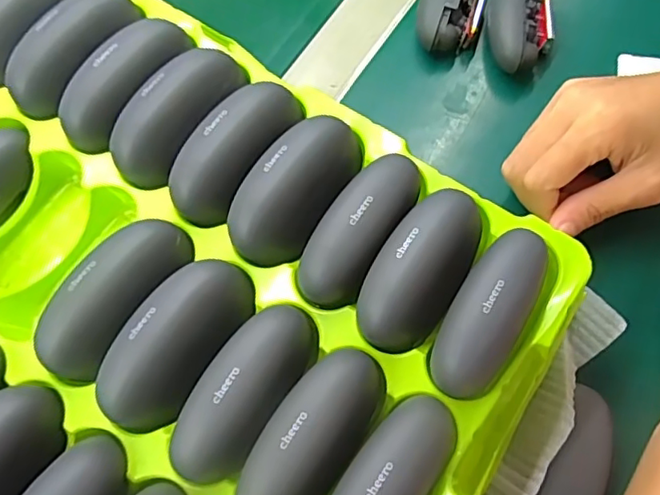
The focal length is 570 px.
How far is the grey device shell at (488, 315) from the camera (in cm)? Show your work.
Opposite edges: (531, 231), (448, 396)
Physical span ≈ 6.8 cm
Span in the image = √((531 - 448)² + (396 - 231)²) = 185 px
Distance = focal length × physical span / span in the image = 570 × 6.8 / 185 = 21.0 cm
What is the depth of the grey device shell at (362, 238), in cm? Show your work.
Opposite edges: (404, 156), (311, 305)
Physical span ≈ 6.8 cm
Span in the image = √((404 - 311)² + (305 - 156)²) = 176 px
Distance = focal length × physical span / span in the image = 570 × 6.8 / 176 = 22.0 cm
